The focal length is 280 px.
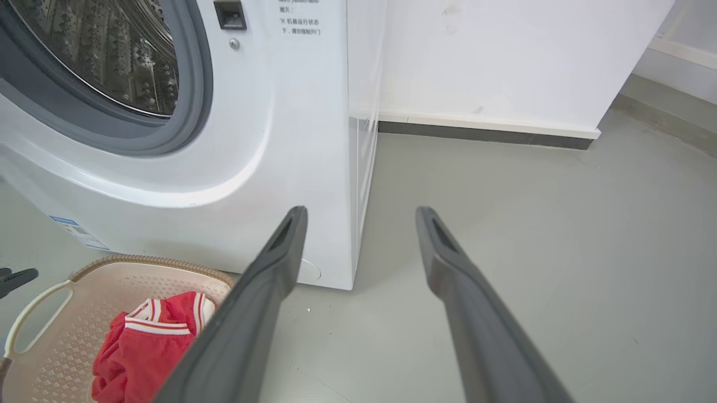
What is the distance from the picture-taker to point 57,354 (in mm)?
385

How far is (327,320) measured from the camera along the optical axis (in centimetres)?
51.8

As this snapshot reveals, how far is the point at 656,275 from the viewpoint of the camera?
562mm

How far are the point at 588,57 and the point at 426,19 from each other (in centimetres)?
42.0

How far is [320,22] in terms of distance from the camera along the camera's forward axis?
0.656ft

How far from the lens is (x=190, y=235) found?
45.9cm

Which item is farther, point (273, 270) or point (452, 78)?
point (452, 78)

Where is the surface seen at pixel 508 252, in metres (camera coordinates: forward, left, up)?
(0.610, -0.340, -0.122)

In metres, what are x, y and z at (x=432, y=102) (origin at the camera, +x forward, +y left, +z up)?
(0.829, -0.229, 0.287)

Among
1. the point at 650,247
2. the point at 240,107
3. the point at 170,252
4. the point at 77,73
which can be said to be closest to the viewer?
the point at 240,107

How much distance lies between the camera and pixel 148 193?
414 mm

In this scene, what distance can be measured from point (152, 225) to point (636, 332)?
89.2cm

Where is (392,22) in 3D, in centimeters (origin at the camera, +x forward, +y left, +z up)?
(69.1, -9.2, 44.2)

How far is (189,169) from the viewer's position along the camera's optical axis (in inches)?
14.54

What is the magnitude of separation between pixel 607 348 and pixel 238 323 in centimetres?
67.2

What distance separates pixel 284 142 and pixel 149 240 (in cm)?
39.8

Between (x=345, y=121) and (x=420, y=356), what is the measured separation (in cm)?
42.6

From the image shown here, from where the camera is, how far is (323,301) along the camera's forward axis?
1.778ft

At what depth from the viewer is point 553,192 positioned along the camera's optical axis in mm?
730

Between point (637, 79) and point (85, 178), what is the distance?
1764 mm

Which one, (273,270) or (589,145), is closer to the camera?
(273,270)

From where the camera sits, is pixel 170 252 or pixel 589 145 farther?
pixel 589 145

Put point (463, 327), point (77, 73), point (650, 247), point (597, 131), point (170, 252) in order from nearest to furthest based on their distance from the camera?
point (463, 327) → point (77, 73) → point (170, 252) → point (650, 247) → point (597, 131)
